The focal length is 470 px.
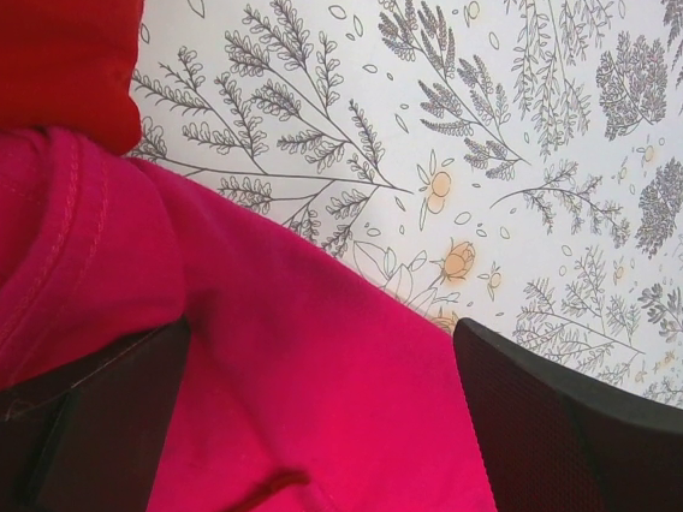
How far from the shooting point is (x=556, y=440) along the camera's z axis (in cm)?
8.5

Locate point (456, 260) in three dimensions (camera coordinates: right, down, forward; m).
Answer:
(0.051, 0.002, 0.214)

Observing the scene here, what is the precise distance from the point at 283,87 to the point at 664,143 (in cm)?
25.2

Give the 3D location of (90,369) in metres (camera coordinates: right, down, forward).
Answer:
(-0.052, 0.023, 0.094)

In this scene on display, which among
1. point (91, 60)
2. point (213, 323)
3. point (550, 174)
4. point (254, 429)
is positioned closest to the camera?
point (91, 60)

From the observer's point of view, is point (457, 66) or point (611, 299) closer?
point (457, 66)

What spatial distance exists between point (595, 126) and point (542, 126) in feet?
0.141

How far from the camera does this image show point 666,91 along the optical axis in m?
0.275

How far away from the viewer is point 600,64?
0.236m

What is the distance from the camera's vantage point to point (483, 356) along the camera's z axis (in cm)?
12.2

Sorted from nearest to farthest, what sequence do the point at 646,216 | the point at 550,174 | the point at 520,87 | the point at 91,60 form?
the point at 91,60 < the point at 520,87 < the point at 550,174 < the point at 646,216

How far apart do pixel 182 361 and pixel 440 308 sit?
120mm

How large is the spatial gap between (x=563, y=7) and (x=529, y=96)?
0.133 ft

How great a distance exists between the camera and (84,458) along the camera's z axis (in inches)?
3.32

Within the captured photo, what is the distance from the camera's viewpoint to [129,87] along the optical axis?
12.6 cm

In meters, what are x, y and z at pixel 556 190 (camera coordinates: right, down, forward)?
(0.108, -0.033, 0.242)

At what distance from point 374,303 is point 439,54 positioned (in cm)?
9.8

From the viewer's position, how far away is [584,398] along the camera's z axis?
3.28 inches

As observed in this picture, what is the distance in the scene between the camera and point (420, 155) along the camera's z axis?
18.9 cm

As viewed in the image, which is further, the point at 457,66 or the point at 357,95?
the point at 457,66

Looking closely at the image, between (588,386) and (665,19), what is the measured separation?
0.833 ft

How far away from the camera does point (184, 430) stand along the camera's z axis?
15.7 cm

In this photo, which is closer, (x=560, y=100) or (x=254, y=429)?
(x=254, y=429)
